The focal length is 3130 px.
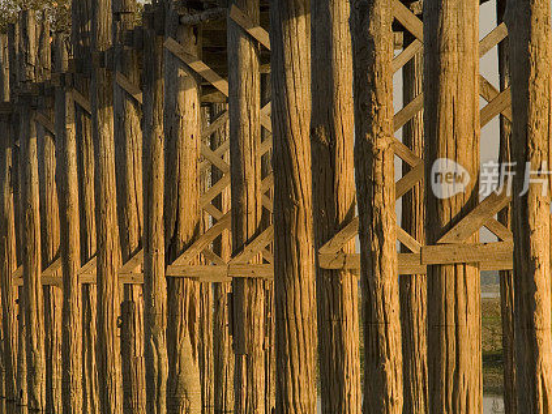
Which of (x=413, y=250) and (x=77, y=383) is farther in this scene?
(x=77, y=383)

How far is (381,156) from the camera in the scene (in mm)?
19239

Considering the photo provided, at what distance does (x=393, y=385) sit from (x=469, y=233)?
1.89 meters

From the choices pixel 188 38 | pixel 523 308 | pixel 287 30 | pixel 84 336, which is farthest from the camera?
pixel 84 336

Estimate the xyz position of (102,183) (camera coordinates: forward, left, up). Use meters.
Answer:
(34.71, 1.93, 0.26)

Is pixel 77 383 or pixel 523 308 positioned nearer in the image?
pixel 523 308

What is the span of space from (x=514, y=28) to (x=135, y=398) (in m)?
17.7

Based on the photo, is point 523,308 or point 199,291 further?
point 199,291

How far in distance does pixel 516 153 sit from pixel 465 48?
1.52 m

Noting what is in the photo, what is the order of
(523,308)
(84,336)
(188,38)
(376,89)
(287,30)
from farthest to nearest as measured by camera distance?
(84,336) → (188,38) → (287,30) → (376,89) → (523,308)

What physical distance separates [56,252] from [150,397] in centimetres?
1108

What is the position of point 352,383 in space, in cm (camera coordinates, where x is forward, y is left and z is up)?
(2080, -51, -117)

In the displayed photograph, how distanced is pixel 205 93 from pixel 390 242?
20035 millimetres

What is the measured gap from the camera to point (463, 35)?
1738 cm

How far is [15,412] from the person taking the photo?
43.8 metres

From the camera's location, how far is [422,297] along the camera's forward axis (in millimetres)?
28175

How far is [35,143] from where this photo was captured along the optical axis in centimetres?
4293

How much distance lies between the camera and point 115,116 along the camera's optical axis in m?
33.2

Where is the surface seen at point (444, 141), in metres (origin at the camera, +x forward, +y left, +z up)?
(17.42, -0.93, 0.36)

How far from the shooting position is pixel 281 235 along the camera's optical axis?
73.7 ft

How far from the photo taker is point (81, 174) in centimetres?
3823

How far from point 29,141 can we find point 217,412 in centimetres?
623

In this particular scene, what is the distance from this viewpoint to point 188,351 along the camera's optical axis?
29143 millimetres
